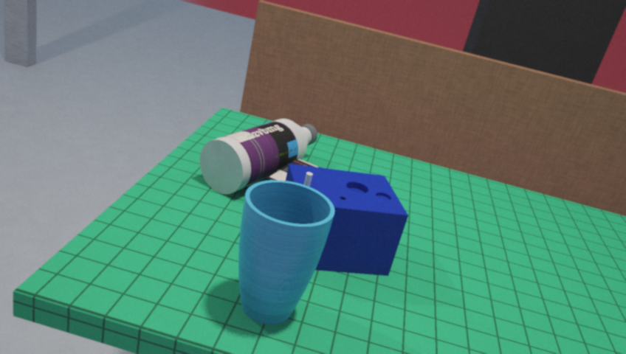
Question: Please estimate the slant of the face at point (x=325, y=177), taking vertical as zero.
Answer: 90 deg

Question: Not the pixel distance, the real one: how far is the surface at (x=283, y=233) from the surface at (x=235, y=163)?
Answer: 24 cm

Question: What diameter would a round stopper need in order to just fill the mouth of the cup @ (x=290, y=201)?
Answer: 7 cm

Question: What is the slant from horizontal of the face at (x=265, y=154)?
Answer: 59 deg

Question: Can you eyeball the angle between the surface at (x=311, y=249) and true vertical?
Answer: 3 deg

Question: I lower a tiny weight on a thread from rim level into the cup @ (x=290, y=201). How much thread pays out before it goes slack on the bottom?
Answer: 11 cm

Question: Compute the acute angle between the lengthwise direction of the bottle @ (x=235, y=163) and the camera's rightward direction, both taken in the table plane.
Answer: 57 deg

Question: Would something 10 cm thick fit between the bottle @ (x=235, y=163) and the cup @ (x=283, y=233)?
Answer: Yes

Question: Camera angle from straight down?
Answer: 65 deg

